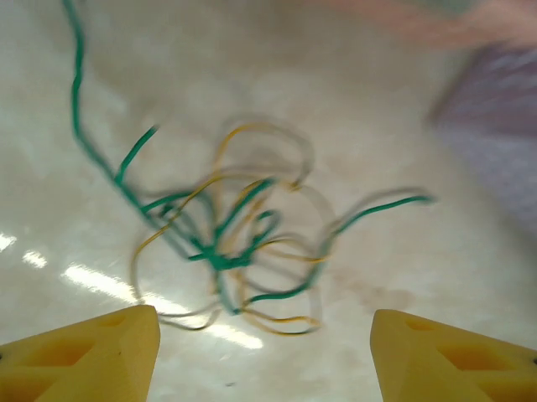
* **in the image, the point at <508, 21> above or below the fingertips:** above
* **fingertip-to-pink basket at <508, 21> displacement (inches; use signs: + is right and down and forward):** (3, -3, 2)
